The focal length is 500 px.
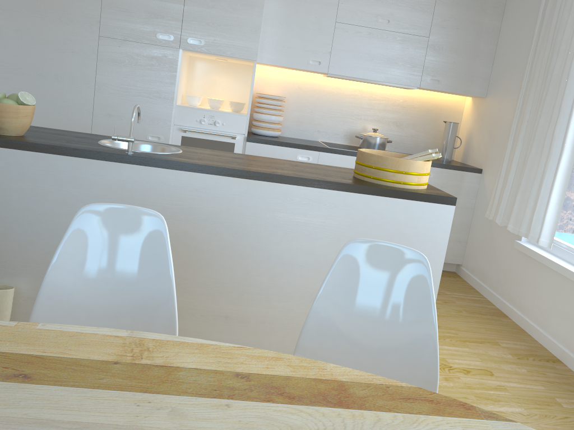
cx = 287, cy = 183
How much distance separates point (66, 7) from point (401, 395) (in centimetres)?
370

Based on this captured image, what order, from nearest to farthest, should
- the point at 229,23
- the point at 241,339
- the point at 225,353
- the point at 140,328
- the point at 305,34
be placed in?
the point at 225,353 < the point at 140,328 < the point at 241,339 < the point at 229,23 < the point at 305,34

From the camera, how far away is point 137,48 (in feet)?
12.4

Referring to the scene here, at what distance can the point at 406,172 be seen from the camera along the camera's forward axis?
2358 mm

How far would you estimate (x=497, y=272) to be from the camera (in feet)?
12.4

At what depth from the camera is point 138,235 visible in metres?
1.50

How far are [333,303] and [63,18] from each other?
10.7ft

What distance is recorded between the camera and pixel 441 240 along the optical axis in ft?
7.69

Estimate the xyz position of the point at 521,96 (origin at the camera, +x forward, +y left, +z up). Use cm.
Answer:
(362, -171, 64)

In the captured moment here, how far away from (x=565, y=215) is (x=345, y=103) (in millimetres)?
2092

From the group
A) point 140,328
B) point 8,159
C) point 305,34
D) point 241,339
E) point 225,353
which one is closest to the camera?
point 225,353

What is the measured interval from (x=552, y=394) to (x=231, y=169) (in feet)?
6.58

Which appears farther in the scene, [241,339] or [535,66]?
[535,66]

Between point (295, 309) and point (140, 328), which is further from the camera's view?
point (295, 309)

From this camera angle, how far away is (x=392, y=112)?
463 cm

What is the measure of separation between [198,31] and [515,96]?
2494mm

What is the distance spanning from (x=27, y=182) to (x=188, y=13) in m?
2.12

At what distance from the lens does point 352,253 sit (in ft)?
5.03

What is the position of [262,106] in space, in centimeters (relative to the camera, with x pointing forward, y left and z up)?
(427, 21, 66)

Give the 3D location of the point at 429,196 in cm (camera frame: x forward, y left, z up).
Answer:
(230, -66, -6)

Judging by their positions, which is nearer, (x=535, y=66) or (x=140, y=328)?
(x=140, y=328)

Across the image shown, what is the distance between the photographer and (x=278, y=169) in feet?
7.77

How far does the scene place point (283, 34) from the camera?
4.05m
